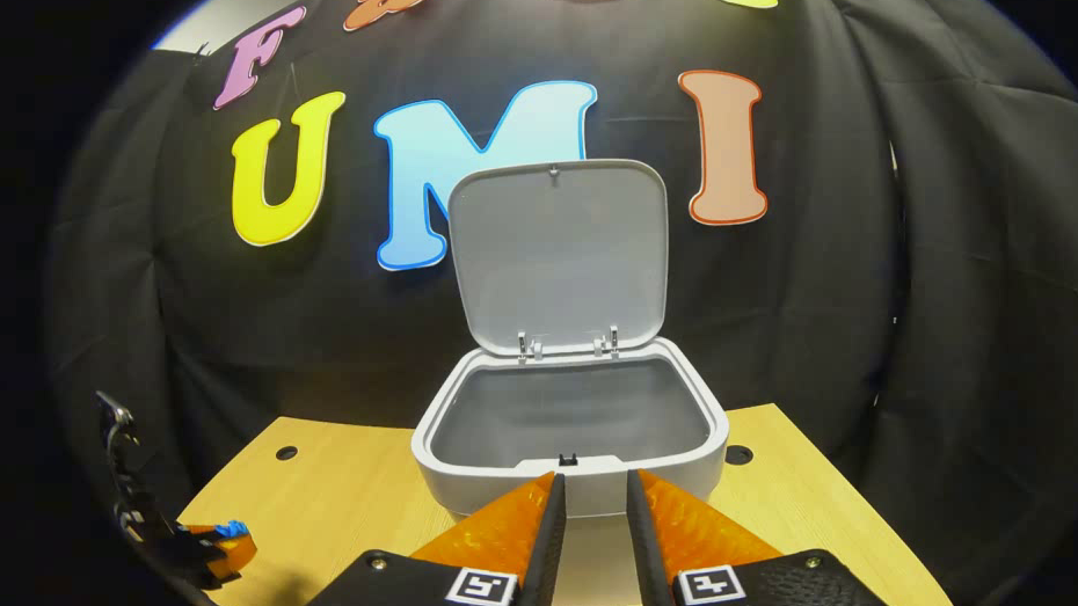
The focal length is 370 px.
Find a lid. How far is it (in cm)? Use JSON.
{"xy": [558, 256], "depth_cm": 31.8}
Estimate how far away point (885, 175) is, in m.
0.472
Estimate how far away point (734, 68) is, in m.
0.458
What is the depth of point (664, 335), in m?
0.603
